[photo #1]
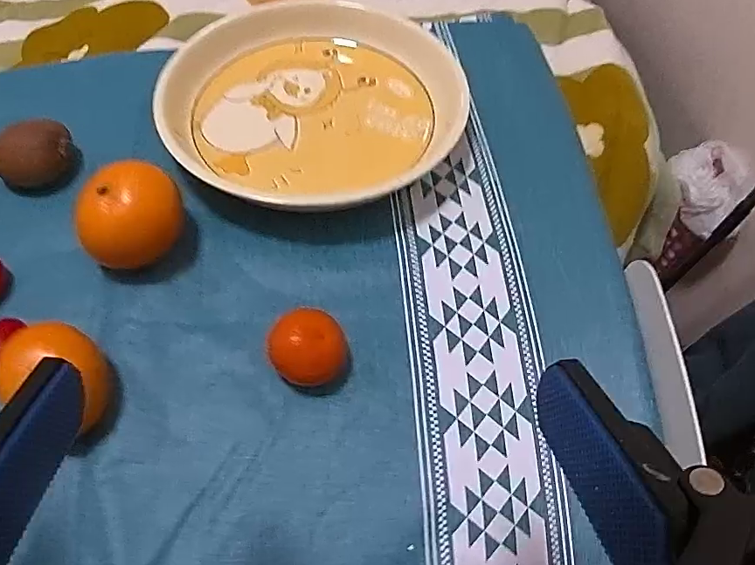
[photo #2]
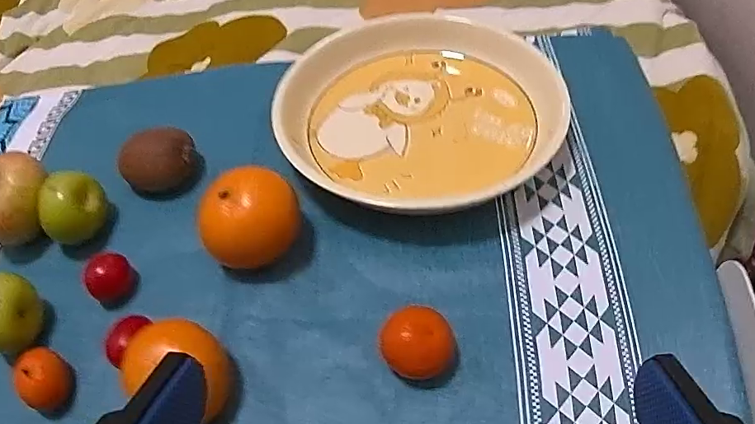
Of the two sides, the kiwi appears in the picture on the left.
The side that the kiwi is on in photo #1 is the left.
